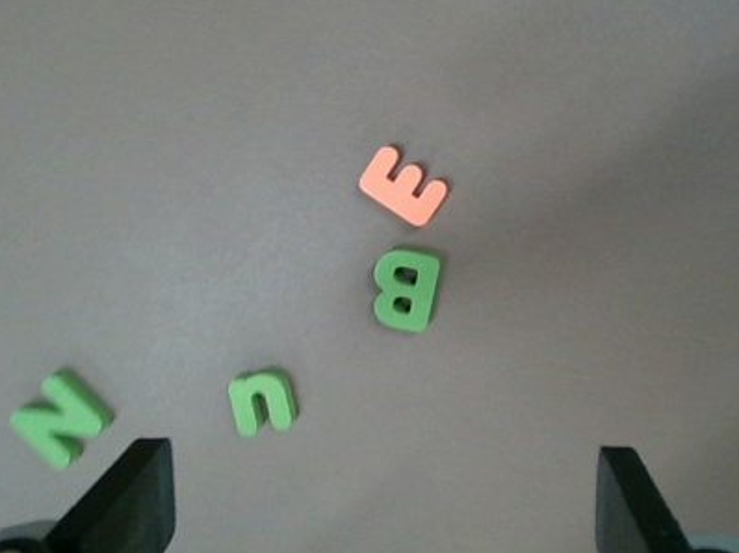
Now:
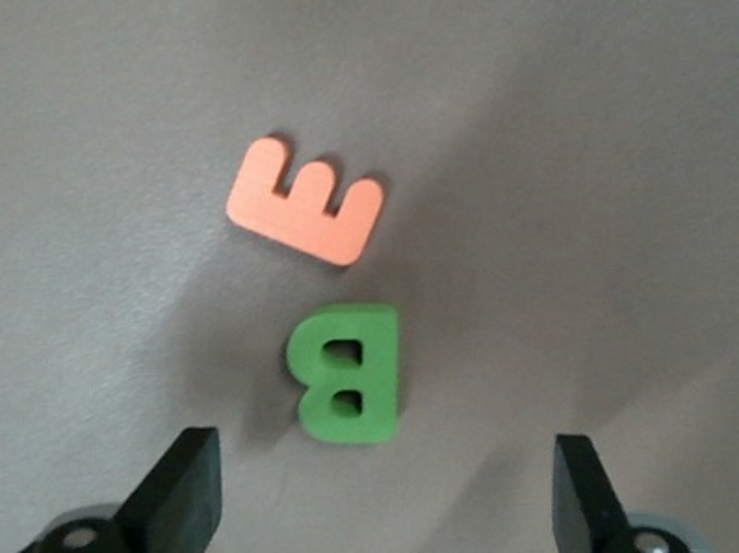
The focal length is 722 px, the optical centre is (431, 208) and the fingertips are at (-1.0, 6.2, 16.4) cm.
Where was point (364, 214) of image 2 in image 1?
[433, 199]
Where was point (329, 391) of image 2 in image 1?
[393, 295]
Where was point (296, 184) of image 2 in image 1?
[399, 175]
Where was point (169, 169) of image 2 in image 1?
[330, 154]
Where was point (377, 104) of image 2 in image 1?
[455, 138]
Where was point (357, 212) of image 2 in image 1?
[429, 197]
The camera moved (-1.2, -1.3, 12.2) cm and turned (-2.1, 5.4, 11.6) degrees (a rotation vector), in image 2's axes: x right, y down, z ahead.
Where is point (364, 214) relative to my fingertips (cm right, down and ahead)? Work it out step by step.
Match in image 1: (433, 199)
Lens distortion: small
Corrected for the turn = (433, 199) rotated by (2.1, -5.4, -11.6) degrees = (361, 179)
Disparity in y = 179 − 214 = -35 px
Pixels from centre = 179 − 208 = -29 px
Depth = (focal length × move down − pixels from centre × move ahead) ÷ disparity = (722 × (-1.3) − (-29) × 12.2) ÷ (-35) = (-938.6 − (-353.8)) ÷ (-35) = -584.8 ÷ (-35) = 16.7 cm
Right of the camera = (x − centre x) × depth ÷ focal length = (364 − 431) × 16.7 ÷ 722 = -1.5 cm
Down from the camera = (y − centre y) × depth ÷ focal length = (214 − 208) × 16.7 ÷ 722 = 0.1 cm
Offset = (right, down, depth) − fingertips = (-1.5, 0.1, 16.7) − (-1.0, 6.2, 16.4) = (-0.5, -6.1, 0.3) cm
Is that point where the fingertips would close? no
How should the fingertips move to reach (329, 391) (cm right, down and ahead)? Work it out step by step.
Match in image 1: (393, 295)
Lens distortion: small
Corrected for the turn = (393, 295) rotated by (2.1, -5.4, -11.6) degrees = (341, 282)
Disparity in y = 282 − 391 = -109 px
Pixels from centre = 282 − 208 = 74 px
Depth = (focal length × move down − pixels from centre × move ahead) ÷ disparity = (722 × (-1.3) − 74 × 12.2) ÷ (-109) = (-938.6 − 902.8) ÷ (-109) = -1841.4 ÷ (-109) = 16.9 cm
Right of the camera = (x − centre x) × depth ÷ focal length = (329 − 431) × 16.9 ÷ 722 = -2.4 cm
Down from the camera = (y − centre y) × depth ÷ focal length = (391 − 208) × 16.9 ÷ 722 = 4.3 cm
Offset = (right, down, depth) − fingertips = (-2.4, 4.3, 16.9) − (-1.0, 6.2, 16.4) = (-1.4, -1.9, 0.5) cm
Is that point where the fingertips would close? no
